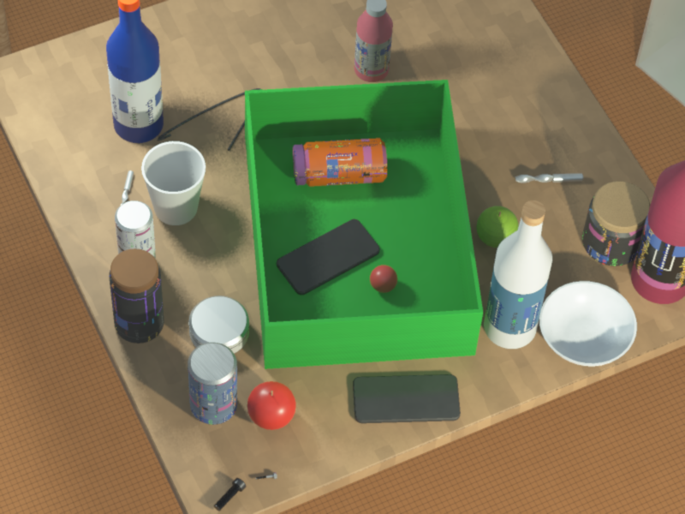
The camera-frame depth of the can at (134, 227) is 2.92 m.
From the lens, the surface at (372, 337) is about 2.91 m away.
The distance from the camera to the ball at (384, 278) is 3.00 m.
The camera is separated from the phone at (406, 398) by 2.93 m.
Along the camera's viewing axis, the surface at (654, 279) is 2.99 m out.
